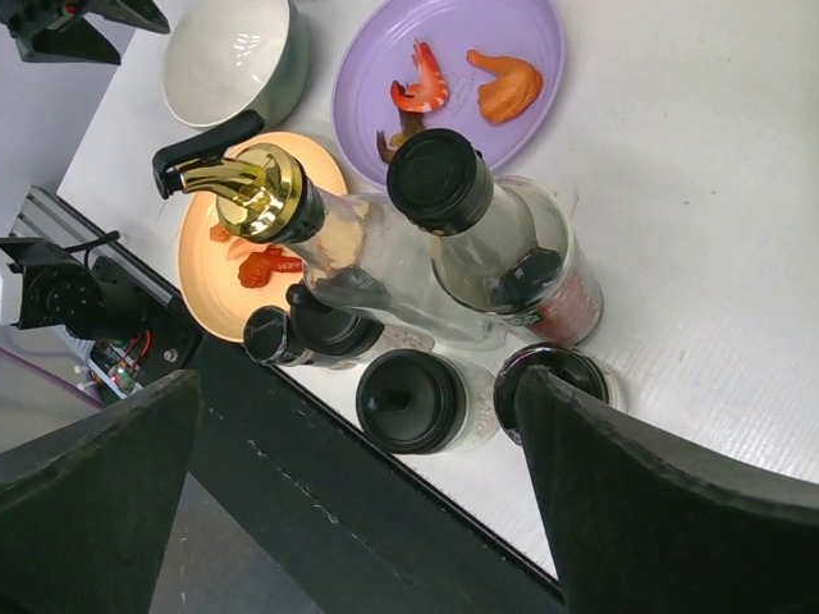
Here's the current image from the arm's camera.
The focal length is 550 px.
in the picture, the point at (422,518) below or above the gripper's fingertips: Below.
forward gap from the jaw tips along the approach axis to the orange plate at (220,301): 26.9 cm.
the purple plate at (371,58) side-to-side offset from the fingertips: Right by 0.9 cm.
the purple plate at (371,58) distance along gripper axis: 41.0 cm.
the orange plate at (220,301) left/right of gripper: Left.
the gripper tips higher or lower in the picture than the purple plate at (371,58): Lower.
